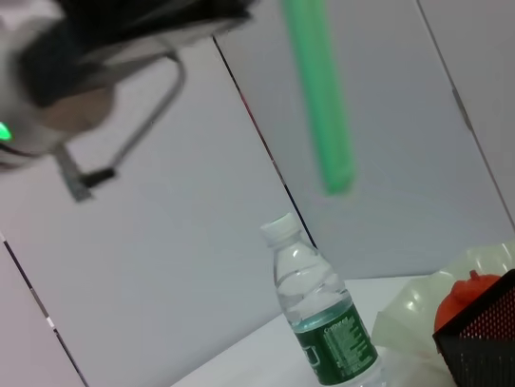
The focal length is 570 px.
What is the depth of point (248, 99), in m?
0.93
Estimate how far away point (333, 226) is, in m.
0.91
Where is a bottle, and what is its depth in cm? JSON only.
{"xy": [315, 299], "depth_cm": 49.1}
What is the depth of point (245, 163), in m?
0.93
